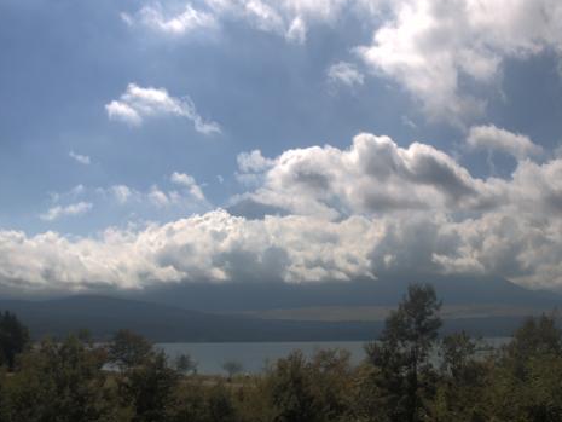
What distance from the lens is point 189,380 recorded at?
29147 millimetres

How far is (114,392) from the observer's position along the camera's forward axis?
23737mm

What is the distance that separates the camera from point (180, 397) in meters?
23.3

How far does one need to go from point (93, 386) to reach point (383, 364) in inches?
631

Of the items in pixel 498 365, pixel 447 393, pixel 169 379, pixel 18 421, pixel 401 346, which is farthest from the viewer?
pixel 401 346

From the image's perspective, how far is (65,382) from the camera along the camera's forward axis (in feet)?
69.6

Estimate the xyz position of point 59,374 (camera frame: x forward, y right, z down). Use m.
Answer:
(21.66, -7.08, 5.23)

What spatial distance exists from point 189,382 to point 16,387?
31.2 feet

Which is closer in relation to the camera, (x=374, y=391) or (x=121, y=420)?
(x=121, y=420)

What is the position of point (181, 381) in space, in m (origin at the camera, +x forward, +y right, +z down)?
(28.23, -4.14, 7.13)

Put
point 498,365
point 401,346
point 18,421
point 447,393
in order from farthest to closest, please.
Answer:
point 401,346, point 447,393, point 498,365, point 18,421

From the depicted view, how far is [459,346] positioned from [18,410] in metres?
21.6

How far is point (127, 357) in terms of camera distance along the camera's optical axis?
3848cm

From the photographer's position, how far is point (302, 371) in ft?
74.1

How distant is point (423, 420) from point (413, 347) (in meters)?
16.9

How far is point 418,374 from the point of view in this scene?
31985mm

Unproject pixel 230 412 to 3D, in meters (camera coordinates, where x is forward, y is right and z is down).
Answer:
(21.90, -1.65, 6.55)

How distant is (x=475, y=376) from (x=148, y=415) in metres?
14.7

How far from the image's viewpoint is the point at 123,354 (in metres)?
45.4

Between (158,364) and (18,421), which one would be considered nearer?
(18,421)

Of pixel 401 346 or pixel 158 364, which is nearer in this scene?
pixel 158 364

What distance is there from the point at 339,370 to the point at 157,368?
859 cm

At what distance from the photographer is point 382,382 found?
104 feet
